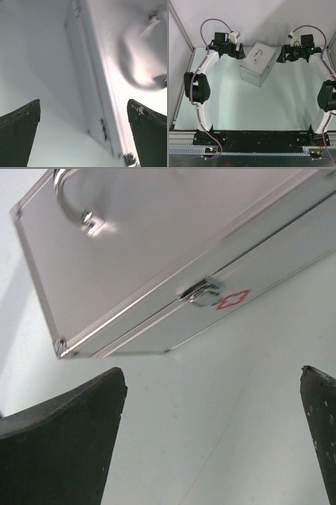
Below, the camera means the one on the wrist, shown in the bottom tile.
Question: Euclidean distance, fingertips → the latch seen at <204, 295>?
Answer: approximately 105 millimetres

